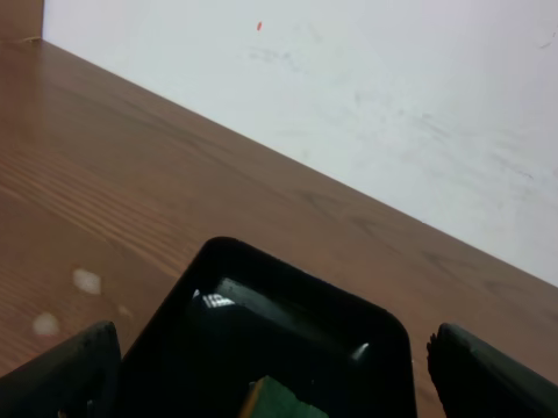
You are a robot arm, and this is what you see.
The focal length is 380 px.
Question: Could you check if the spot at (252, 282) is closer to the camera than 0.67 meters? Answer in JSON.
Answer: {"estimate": true}

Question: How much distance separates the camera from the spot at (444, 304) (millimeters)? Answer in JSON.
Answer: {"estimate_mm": 449}

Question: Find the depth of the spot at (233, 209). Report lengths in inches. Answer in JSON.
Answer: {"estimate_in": 17.4}

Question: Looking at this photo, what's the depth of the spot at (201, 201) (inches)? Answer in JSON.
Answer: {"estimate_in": 17.0}

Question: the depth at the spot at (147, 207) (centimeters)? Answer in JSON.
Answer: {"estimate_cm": 38.7}

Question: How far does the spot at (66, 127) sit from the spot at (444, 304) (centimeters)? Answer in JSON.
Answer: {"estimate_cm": 50.1}

